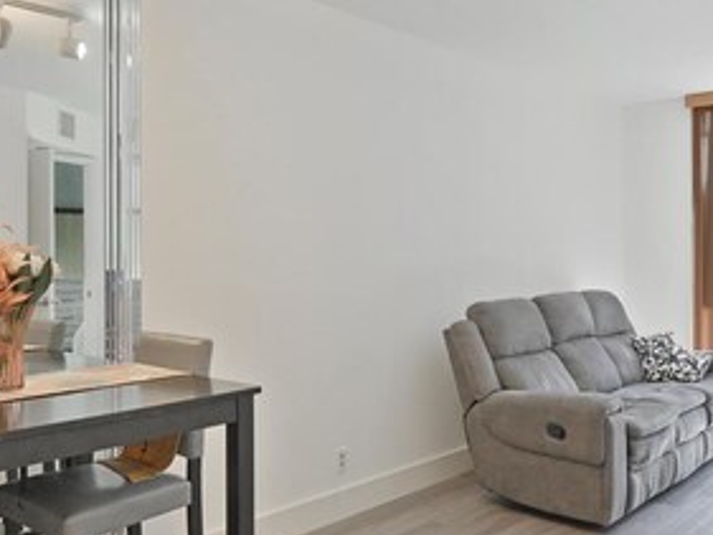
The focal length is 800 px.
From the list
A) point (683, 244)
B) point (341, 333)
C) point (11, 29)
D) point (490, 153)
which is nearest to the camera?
point (11, 29)

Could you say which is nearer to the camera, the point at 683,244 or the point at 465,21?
the point at 465,21

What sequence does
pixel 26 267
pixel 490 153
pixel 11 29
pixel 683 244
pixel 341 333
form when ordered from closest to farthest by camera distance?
pixel 26 267
pixel 11 29
pixel 341 333
pixel 490 153
pixel 683 244

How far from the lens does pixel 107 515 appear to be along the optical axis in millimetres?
2184

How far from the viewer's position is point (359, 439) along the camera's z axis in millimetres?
4027

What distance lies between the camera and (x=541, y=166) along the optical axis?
5314 millimetres

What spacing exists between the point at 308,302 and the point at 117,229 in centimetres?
103

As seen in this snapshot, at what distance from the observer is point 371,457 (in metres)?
4.09

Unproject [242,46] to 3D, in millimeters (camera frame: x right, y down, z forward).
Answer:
(-486, -959, 3479)

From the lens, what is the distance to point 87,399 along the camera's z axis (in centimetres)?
221

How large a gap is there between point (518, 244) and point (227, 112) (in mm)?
2377

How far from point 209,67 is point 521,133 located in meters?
2.45

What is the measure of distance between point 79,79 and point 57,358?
3.32 feet

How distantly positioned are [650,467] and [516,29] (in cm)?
236

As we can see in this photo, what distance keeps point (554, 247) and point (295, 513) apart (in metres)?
2.71

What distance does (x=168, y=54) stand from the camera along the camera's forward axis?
3.22m

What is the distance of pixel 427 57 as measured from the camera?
4441mm

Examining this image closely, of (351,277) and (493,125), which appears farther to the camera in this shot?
(493,125)

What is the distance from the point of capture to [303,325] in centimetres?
375

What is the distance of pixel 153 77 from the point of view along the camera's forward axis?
10.4 feet

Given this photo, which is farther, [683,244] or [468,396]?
[683,244]

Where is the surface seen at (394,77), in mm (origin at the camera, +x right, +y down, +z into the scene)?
(213, -1022, 4243)

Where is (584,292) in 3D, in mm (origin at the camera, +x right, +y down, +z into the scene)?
(1549, 169, 5270)
